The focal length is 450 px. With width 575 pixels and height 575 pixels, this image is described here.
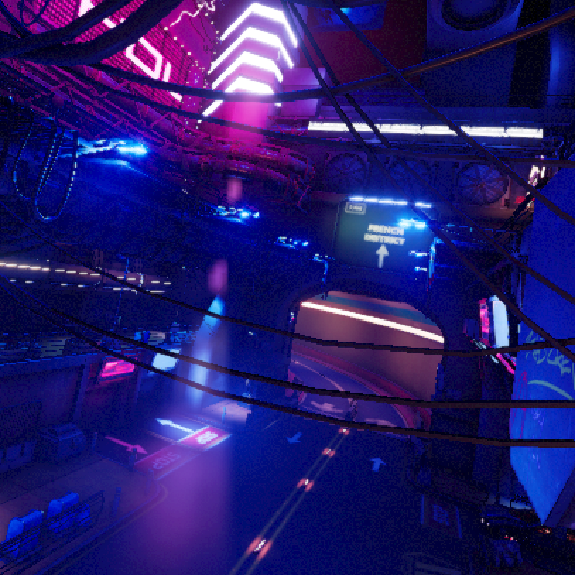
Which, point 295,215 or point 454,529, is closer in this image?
point 454,529

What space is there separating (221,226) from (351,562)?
14.9 m

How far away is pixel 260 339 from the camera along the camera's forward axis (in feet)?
130

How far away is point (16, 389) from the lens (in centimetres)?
1982

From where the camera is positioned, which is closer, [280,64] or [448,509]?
[448,509]

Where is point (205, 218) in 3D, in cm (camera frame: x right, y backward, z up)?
(-359, -1884, 303)

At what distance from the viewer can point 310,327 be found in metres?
77.7

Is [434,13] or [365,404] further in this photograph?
[365,404]

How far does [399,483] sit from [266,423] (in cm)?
984

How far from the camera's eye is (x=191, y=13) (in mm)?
33450

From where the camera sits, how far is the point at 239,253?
25359mm

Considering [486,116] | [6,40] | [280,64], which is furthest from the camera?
[280,64]

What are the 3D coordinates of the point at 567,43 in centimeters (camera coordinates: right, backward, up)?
(2309, -3886, 2069)

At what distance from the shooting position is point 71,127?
73.1 feet

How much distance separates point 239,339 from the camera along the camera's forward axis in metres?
39.9

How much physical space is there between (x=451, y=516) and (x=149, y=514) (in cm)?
1657

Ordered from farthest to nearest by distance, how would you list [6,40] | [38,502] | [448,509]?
[448,509] > [38,502] > [6,40]

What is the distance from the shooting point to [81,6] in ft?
75.6

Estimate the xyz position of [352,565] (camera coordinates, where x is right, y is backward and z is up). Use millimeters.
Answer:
(2339, -20216, -10861)

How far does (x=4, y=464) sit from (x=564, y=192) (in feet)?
73.6

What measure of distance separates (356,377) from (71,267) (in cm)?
4553

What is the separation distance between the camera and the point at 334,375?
64275 mm

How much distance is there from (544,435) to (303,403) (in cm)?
3737
